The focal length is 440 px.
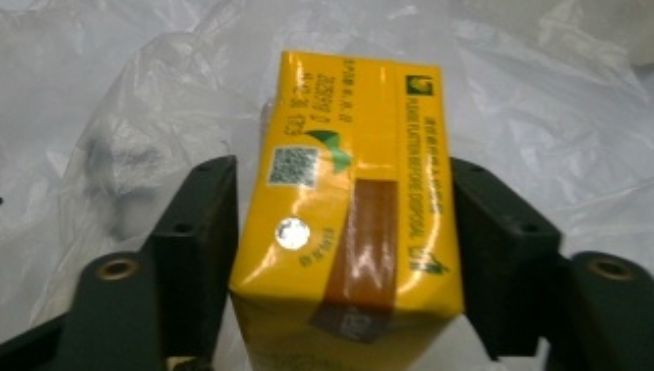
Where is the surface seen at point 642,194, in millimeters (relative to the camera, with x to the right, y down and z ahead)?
(145, 4, 217)

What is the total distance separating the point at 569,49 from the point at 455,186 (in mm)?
224

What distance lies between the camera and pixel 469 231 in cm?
8.3

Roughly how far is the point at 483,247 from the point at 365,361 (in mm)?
33

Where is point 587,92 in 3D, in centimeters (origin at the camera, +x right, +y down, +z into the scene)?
(14.5, -5.2, 25.6)

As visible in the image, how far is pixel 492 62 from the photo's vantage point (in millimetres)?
266

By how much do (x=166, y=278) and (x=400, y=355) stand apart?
47 millimetres

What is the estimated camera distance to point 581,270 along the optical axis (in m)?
0.068

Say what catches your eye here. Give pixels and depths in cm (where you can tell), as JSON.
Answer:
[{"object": "yellow drink carton", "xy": [351, 227], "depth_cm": 7.6}, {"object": "crumpled clear plastic bag", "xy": [41, 125]}]

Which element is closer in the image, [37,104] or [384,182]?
[384,182]

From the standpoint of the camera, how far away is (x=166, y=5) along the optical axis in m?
0.243

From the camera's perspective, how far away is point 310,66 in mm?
94

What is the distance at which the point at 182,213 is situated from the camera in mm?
76

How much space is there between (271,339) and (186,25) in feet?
0.712

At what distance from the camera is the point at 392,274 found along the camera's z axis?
73 millimetres

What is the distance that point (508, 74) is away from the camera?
0.854ft

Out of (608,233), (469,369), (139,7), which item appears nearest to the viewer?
(469,369)

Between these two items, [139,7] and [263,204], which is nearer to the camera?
[263,204]
